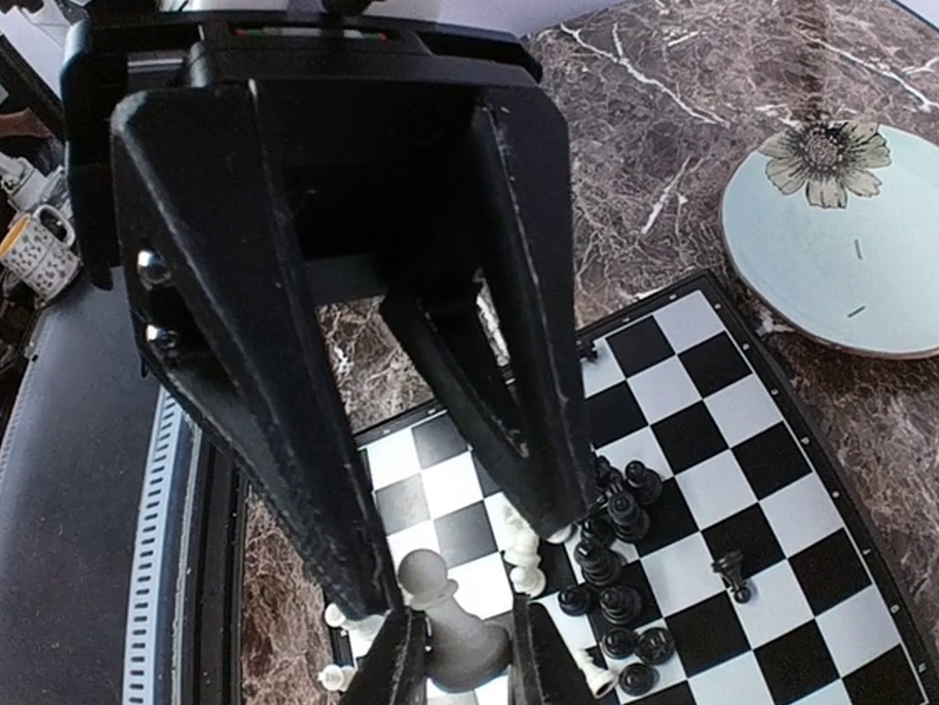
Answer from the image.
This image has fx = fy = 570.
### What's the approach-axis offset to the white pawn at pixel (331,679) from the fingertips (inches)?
About 3.0 inches, forward only.

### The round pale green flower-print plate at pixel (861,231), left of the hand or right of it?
Easy: right.

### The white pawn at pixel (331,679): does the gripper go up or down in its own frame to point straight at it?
It's down.

